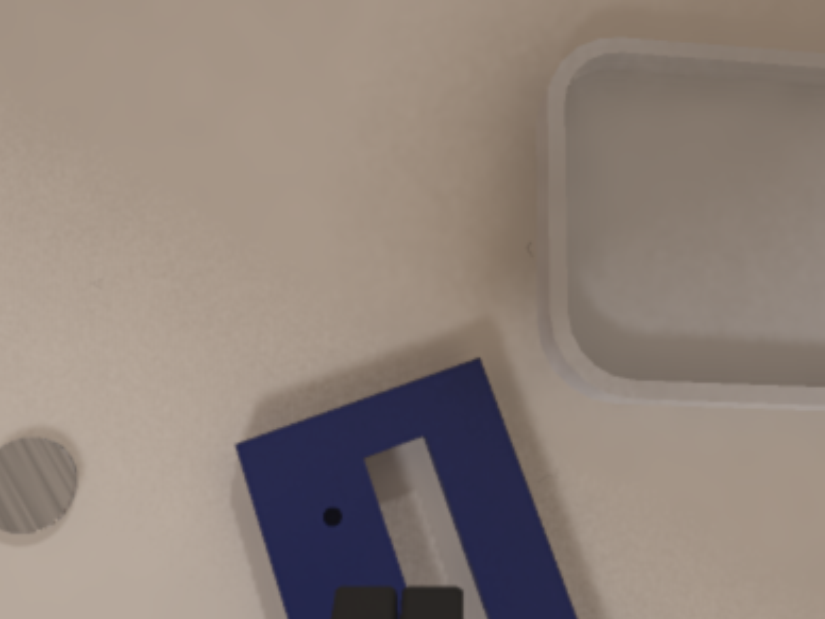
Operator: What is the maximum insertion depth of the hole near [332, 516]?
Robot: 0.5 cm
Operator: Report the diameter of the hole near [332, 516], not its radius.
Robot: 0.4 cm
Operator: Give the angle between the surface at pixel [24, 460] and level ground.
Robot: 0°
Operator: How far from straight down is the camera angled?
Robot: 12°
